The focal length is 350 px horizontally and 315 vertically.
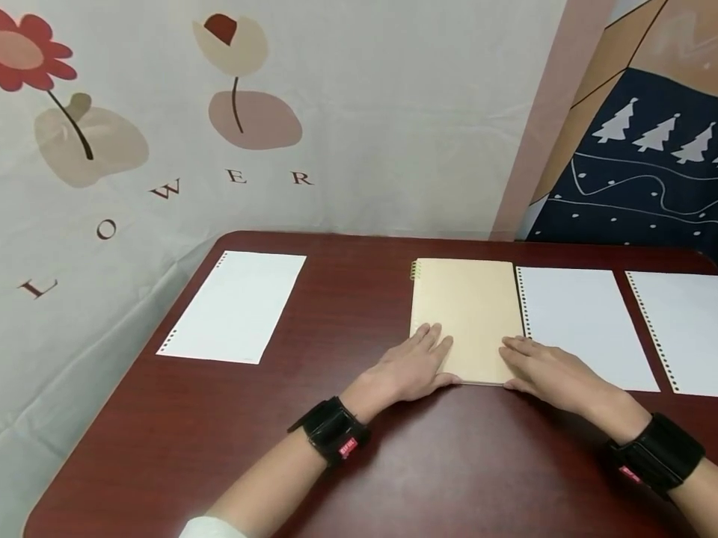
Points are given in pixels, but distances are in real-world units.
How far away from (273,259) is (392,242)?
0.804ft

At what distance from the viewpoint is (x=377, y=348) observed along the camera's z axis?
0.554m

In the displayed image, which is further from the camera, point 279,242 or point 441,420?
point 279,242

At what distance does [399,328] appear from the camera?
1.886 feet

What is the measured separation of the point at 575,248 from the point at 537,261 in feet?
0.371

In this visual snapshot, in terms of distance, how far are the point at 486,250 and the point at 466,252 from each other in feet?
0.135

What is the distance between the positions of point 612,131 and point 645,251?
0.304 meters

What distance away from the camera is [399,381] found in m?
0.421

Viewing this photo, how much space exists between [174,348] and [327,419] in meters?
0.351

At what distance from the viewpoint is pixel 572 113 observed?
1.531ft

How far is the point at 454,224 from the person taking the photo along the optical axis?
67.8 centimetres

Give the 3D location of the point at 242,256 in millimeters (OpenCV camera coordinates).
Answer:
(-233, -27, 746)

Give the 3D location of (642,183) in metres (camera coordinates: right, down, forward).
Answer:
(0.478, -0.160, 0.531)

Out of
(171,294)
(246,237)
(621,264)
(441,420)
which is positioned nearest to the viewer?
(441,420)

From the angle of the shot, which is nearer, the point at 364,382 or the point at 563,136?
the point at 364,382

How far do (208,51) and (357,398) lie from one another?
53.6cm

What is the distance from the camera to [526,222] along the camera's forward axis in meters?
0.652

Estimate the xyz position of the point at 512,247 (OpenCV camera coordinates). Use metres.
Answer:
(0.317, -0.050, 0.688)

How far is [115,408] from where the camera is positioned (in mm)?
571

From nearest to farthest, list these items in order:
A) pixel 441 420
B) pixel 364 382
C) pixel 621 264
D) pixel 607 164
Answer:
pixel 364 382 → pixel 441 420 → pixel 607 164 → pixel 621 264

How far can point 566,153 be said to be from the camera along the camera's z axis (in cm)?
52.0

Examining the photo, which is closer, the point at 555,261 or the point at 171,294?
the point at 555,261

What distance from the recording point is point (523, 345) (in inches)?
18.94
